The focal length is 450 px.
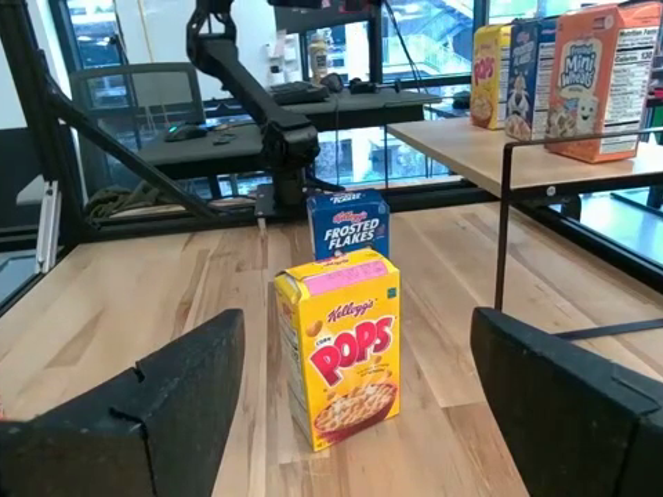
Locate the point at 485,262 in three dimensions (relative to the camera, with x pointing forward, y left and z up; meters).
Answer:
(0.565, -0.193, -0.018)

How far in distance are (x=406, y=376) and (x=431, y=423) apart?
0.180ft

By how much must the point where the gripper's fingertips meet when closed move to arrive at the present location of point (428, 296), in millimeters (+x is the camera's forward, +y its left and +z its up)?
(388, -99, -34)

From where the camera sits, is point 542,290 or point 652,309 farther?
point 542,290

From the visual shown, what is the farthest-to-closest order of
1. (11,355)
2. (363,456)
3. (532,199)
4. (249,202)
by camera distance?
(249,202) > (11,355) > (532,199) > (363,456)

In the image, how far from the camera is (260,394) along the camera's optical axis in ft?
1.21

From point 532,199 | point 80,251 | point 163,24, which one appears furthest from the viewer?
point 163,24

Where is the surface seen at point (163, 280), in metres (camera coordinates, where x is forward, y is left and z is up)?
(0.579, 0.220, -0.042)

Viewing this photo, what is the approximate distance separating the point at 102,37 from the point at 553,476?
391.3cm

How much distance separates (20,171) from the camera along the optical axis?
303.6 centimetres

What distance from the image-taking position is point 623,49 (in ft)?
1.16

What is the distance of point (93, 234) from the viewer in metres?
0.73

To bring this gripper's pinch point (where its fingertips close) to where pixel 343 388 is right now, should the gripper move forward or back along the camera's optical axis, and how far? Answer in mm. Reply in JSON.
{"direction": "forward", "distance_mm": 189}

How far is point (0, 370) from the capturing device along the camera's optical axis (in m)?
0.42

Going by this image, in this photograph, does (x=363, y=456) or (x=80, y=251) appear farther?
(x=80, y=251)

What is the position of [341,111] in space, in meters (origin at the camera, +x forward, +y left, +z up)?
(1.125, -0.026, 0.345)

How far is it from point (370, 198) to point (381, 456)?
228 mm

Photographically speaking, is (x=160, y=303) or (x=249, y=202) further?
(x=249, y=202)

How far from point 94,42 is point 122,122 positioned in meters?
2.16

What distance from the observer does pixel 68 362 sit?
1.388ft

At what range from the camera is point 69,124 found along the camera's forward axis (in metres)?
0.67

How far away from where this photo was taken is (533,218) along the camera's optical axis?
69.5 cm

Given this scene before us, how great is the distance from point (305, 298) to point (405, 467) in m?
0.13

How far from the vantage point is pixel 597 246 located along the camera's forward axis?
566mm

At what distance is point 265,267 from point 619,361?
40.3cm

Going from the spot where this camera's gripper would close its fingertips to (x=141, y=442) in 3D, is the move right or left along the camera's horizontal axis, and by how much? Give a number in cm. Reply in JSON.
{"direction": "left", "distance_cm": 3.3}

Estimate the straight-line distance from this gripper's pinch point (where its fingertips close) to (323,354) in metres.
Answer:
0.18
